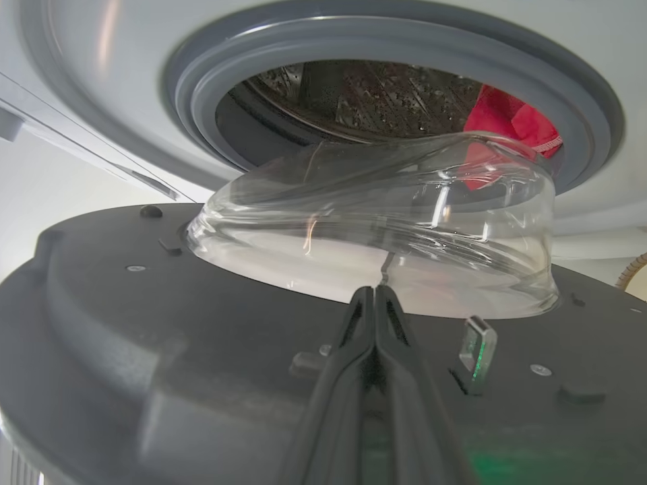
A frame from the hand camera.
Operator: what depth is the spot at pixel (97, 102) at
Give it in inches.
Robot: 9.6 inches
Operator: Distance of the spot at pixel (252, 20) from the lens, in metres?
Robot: 0.151 metres
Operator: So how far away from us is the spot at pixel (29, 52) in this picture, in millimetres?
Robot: 183 millimetres
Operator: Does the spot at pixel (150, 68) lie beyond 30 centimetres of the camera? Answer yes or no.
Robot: No
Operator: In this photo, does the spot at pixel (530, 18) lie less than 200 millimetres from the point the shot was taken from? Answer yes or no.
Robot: Yes
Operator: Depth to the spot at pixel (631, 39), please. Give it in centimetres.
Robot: 11.2 centimetres
